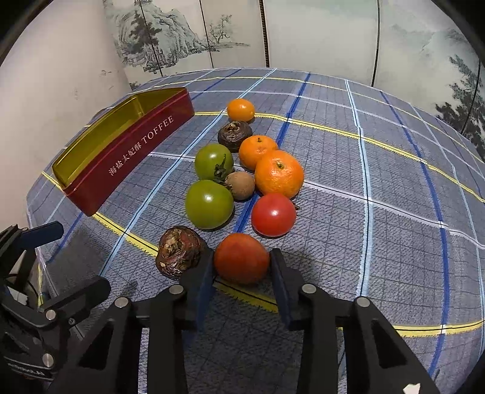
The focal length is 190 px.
the red tomato how wide
(Unit: centimeters)
3.0 cm

What distance is the small brown fruit from the camera at, in centimeters?
14.3 cm

How far does the red tomato lie from the point of view of this shot, in centimeters?
12.0 cm

